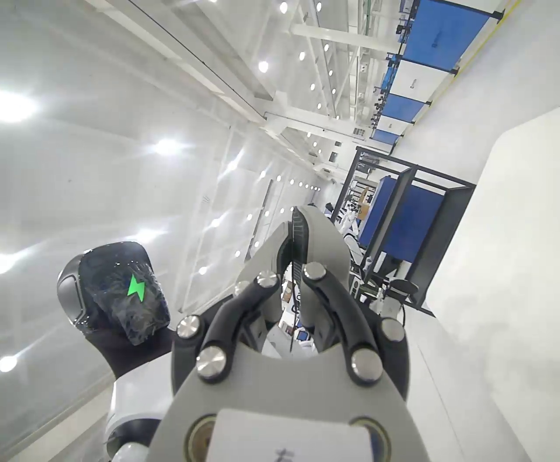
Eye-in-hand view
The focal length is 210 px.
the spot at (161,202) camera depth: 11.6 ft
viewer distance to the spot at (470,441): 2.9 ft
camera distance difference the spot at (218,131) vs the spot at (445,199): 8.1 ft
dist the spot at (326,17) to the spot at (426,226): 16.8 ft
nearer item, the spot at (143,46) vs the spot at (326,17): the spot at (143,46)
